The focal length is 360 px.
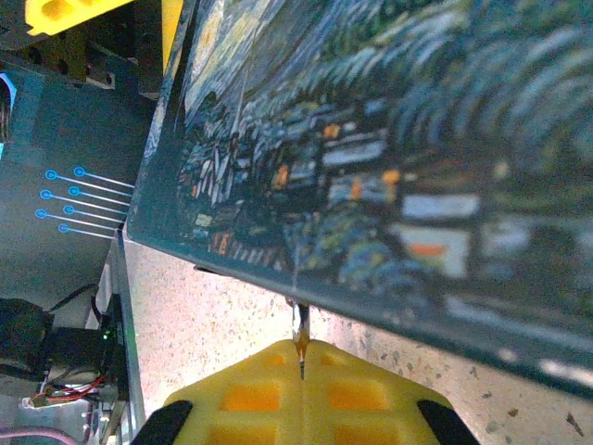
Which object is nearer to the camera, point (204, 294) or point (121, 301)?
point (204, 294)

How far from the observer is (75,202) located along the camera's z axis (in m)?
0.654

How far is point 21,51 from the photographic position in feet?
0.467

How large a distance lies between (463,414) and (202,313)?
0.193 m

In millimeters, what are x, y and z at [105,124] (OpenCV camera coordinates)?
(-339, -179, 633)

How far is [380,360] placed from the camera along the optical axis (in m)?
0.118

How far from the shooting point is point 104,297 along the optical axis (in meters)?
0.614

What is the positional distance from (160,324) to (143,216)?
0.802 ft

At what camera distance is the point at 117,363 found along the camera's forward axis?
1.314 feet

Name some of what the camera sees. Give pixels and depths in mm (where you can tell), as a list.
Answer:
- key (298, 336): 90 mm
- tin (389, 158)

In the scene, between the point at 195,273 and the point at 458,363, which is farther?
the point at 195,273

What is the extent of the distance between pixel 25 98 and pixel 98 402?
48.1 centimetres

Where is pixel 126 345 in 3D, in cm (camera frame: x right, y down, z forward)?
(-19.8, 13.8, 41.6)

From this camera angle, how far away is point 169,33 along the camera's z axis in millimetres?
210

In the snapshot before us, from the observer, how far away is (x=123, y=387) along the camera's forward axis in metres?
0.373

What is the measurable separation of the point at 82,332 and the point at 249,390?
1.414ft

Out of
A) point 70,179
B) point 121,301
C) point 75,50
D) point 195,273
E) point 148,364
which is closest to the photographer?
point 75,50

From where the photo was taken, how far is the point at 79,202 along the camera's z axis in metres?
0.656
